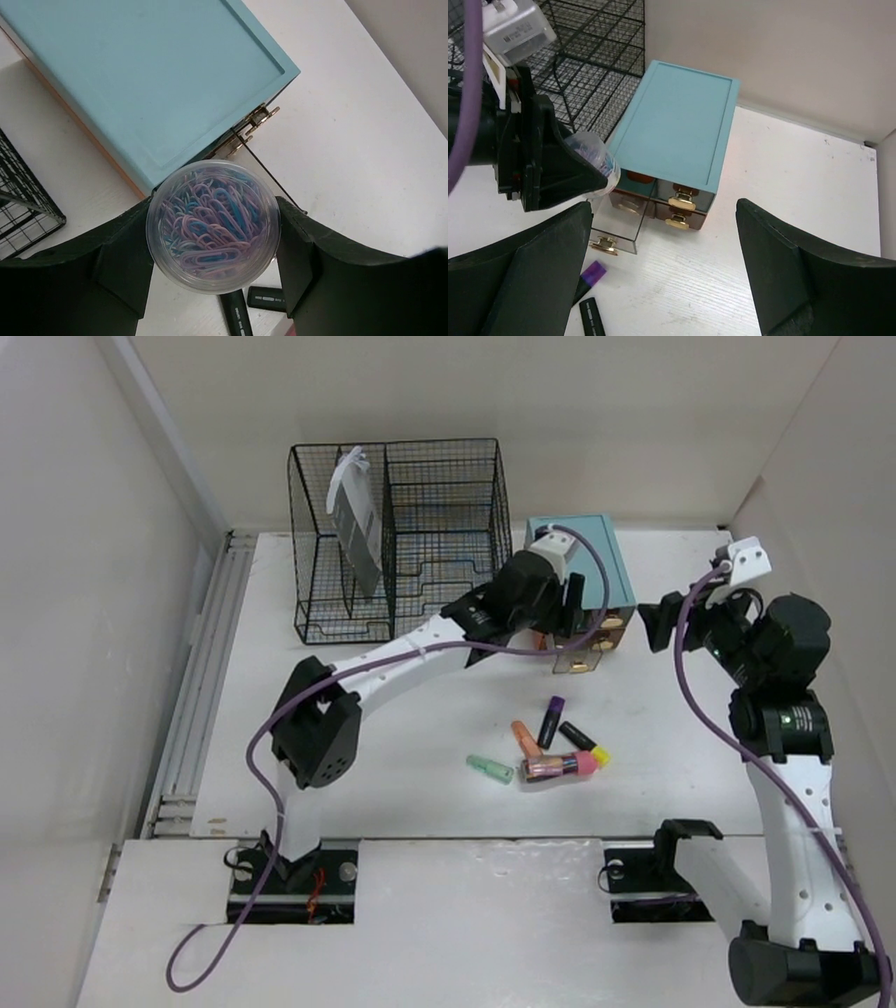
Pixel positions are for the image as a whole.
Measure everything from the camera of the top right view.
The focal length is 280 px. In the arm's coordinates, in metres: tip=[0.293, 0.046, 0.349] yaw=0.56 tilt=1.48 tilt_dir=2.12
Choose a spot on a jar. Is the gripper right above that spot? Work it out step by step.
Jar: pixel (596, 159)
Going straight down, the gripper lands at: (655, 306)
Gap right in the image ≈ -0.067 m
Gap up in the image ≈ 0.106 m
Image right, in the arm's axes = (cos(yaw), sin(yaw)) = (cos(0.56), sin(0.56)) = (0.847, 0.531)
Image up, in the arm's axes = (-sin(yaw), cos(yaw)) = (-0.531, 0.847)
Move = gap right × image right + gap up × image up = -0.067 × (0.847, 0.531) + 0.106 × (-0.531, 0.847) = (-0.113, 0.054) m
Target = tip + move = (0.293, 0.046) + (-0.113, 0.054) = (0.180, 0.100) m
Distance to move = √((-0.113)² + 0.054²) = 0.125 m
Lined up (within 0.02 m)? 0.125 ≥ 0.02, so no
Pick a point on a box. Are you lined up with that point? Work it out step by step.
Box: pixel (682, 123)
Going straight down, the gripper lands at: (655, 306)
Gap right in the image ≈ 0.031 m
Gap up in the image ≈ 0.231 m
Image right, in the arm's axes = (cos(yaw), sin(yaw)) = (cos(0.56), sin(0.56)) = (0.847, 0.531)
Image up, in the arm's axes = (-sin(yaw), cos(yaw)) = (-0.531, 0.847)
Move = gap right × image right + gap up × image up = 0.031 × (0.847, 0.531) + 0.231 × (-0.531, 0.847) = (-0.096, 0.212) m
Target = tip + move = (0.293, 0.046) + (-0.096, 0.212) = (0.197, 0.258) m
Distance to move = √((-0.096)² + 0.212²) = 0.233 m
Lined up (within 0.02 m)? 0.233 ≥ 0.02, so no
